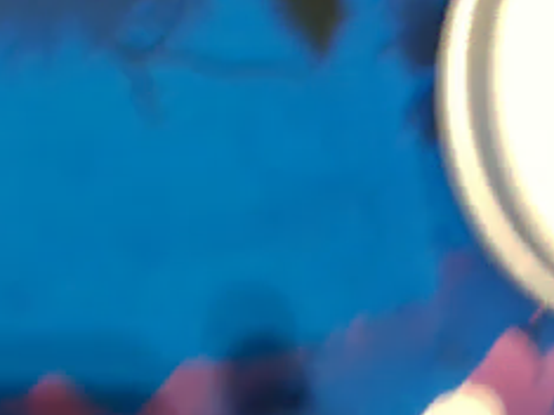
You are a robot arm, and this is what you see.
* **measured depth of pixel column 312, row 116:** 298 mm
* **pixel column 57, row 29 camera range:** 264 mm
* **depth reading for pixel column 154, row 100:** 276 mm
